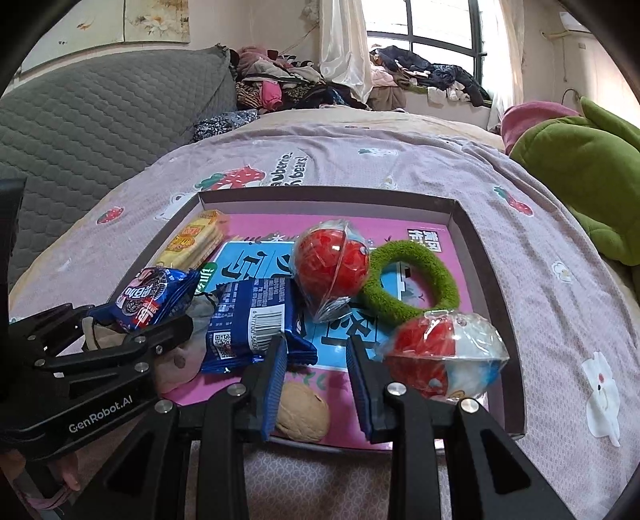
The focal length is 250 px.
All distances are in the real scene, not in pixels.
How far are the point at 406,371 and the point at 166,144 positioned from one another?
108.2 centimetres

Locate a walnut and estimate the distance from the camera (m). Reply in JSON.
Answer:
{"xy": [302, 412], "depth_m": 0.101}

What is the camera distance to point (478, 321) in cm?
10.0

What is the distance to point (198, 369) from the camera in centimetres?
13.4

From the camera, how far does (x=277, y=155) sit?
0.423m

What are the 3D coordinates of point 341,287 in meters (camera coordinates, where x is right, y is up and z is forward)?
(0.014, -0.005, 0.139)

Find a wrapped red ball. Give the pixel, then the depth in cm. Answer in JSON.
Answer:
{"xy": [329, 263], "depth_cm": 13.5}

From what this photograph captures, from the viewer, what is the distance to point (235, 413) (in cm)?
6.7

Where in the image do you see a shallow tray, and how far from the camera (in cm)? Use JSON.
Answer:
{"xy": [320, 194], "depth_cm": 24.8}

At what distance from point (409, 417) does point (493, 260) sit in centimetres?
20.9

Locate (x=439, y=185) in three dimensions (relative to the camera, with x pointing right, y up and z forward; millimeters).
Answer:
(169, 132, 295)

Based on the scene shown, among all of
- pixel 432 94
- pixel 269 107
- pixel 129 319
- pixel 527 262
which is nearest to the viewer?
pixel 129 319

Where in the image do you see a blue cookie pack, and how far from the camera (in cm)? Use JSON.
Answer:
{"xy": [251, 320], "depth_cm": 13.8}

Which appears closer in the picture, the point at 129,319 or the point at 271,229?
the point at 129,319

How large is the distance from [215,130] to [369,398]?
1.144 meters

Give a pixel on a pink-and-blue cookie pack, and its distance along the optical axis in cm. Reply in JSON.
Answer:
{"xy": [147, 300], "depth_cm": 12.6}

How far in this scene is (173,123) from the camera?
747mm

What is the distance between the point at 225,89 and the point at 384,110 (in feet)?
4.937

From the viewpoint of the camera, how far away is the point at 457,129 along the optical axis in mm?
773

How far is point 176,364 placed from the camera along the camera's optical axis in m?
0.125

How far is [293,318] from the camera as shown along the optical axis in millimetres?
139

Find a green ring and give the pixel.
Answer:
[407,280]
